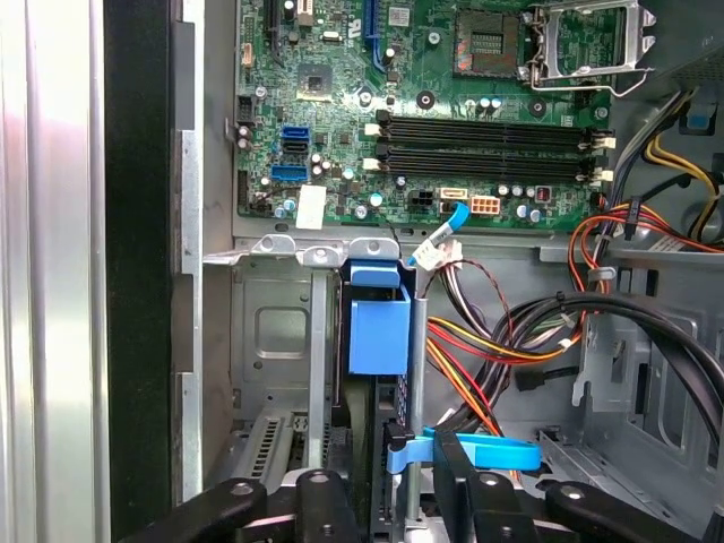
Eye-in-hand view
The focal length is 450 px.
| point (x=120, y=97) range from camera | 13 cm |
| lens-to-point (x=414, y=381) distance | 17 cm |
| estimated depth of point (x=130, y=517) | 14 cm |
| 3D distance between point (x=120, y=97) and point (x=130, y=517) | 13 cm |
